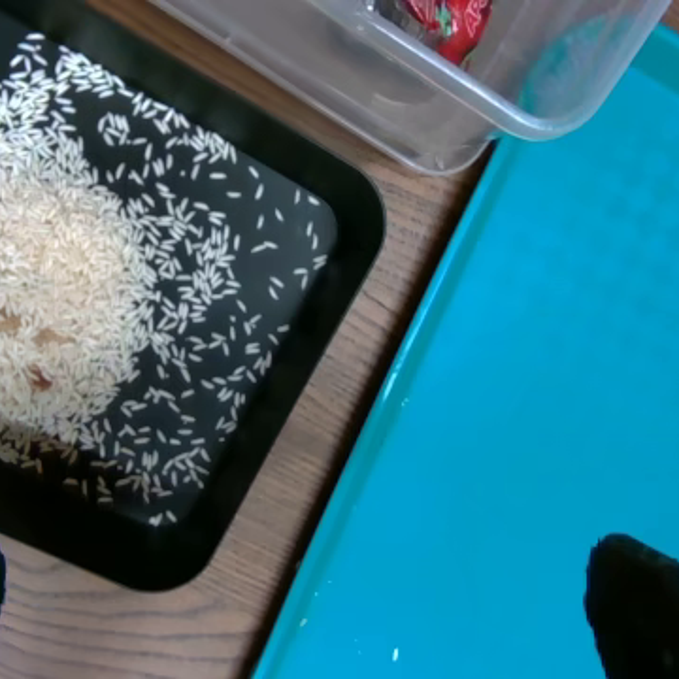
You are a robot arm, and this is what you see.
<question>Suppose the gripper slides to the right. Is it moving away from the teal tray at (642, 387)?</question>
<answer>No.</answer>
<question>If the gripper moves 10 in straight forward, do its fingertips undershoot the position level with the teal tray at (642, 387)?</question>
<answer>No.</answer>
